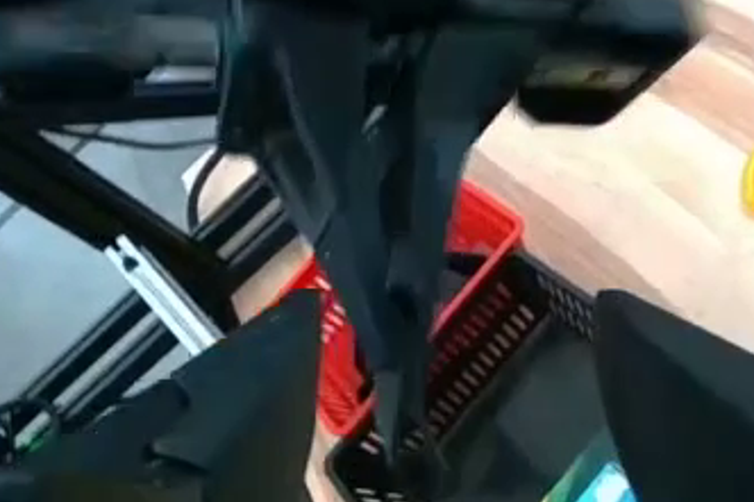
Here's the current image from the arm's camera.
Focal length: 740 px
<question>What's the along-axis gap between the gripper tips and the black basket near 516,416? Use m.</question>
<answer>Approximately 0.236 metres.</answer>
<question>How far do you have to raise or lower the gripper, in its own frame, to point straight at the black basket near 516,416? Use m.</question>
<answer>It's 0.200 metres down in the gripper's frame.</answer>
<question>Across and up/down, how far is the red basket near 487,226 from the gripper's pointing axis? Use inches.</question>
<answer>It's 1.8 inches right and 4.6 inches down in the gripper's frame.</answer>
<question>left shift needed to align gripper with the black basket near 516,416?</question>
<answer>No</answer>
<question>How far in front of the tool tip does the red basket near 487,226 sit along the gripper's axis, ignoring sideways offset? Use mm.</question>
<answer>Still 303 millimetres.</answer>
